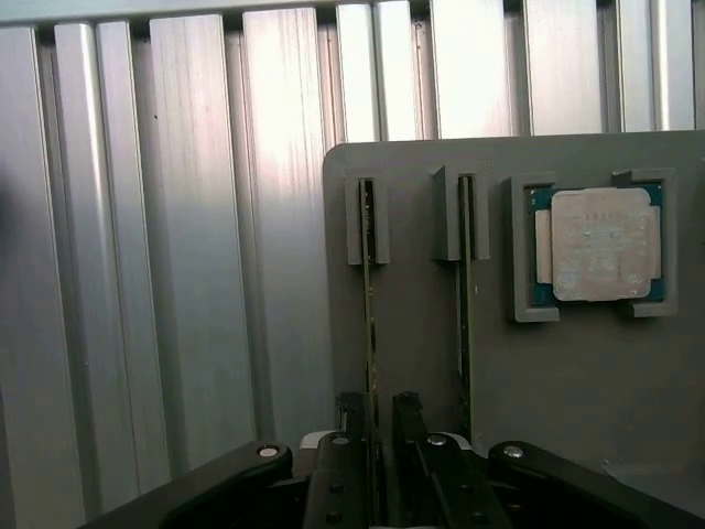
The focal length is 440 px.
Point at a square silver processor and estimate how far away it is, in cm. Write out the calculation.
Pixel: (604, 246)
Edges: (602, 187), (607, 299)
Apparent size = √((607 - 602)² + (299 - 187)²) = 112 px
Real size ≈ 4.3 cm
Distance = focal length × real size / apparent size = 440 × 4.3 / 112 = 16.9 cm
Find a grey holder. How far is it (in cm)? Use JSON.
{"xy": [573, 387], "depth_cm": 18.2}
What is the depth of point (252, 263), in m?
0.190
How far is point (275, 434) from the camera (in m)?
0.191
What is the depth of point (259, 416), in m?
0.191
